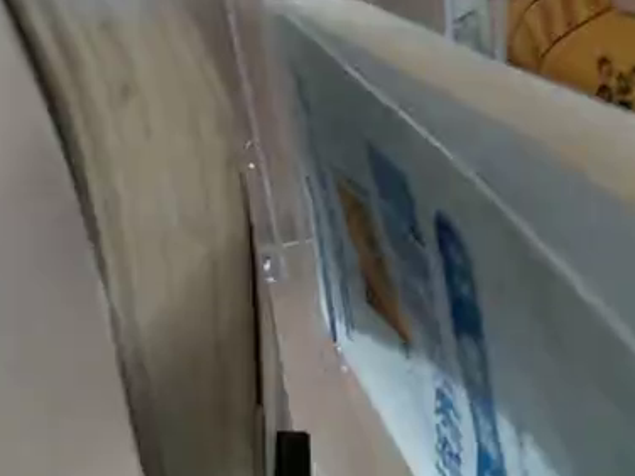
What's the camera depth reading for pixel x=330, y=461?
Roughly 53.6 cm.
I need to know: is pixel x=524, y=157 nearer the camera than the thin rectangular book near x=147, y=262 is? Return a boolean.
False
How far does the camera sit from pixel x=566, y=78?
Roughly 14.3 cm.
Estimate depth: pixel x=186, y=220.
Roughly 8.4 cm.
